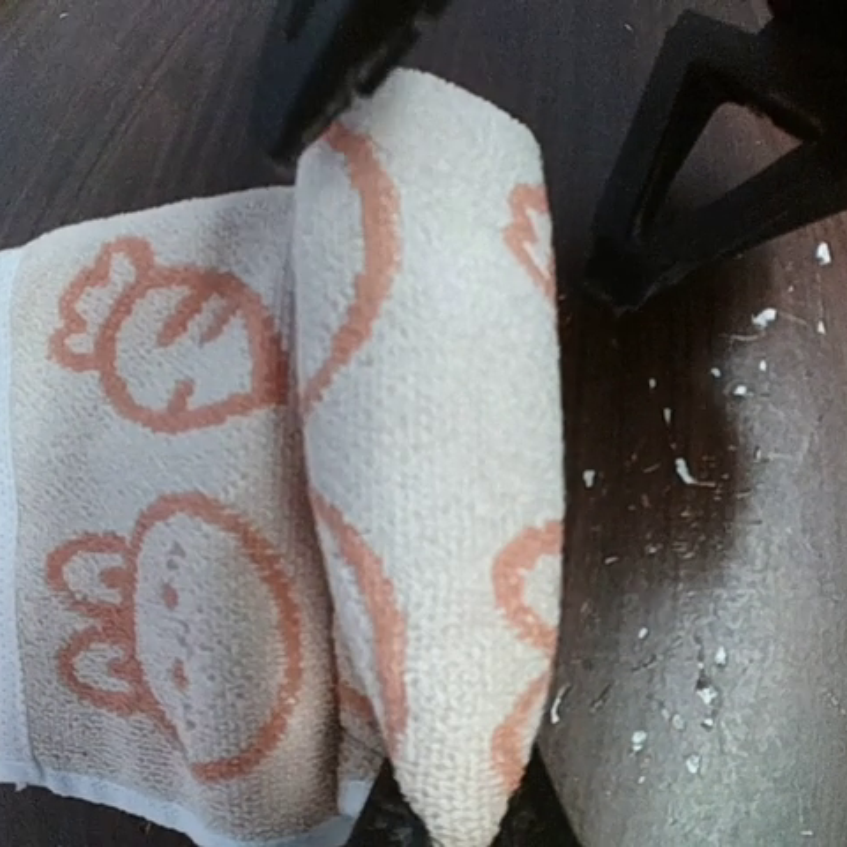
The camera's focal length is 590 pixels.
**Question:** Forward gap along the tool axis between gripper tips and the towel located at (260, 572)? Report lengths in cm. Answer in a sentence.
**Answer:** Moving straight along its axis, the tool tip reaches the level of the towel located at (260, 572) after 1.4 centimetres.

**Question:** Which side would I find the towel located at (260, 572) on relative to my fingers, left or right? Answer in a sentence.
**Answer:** In the photo, the towel located at (260, 572) is found to the left of the gripper.

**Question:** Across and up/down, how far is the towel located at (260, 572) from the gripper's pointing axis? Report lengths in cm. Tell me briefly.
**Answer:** You'd move 3.5 centimetres left and 2.7 centimetres up.

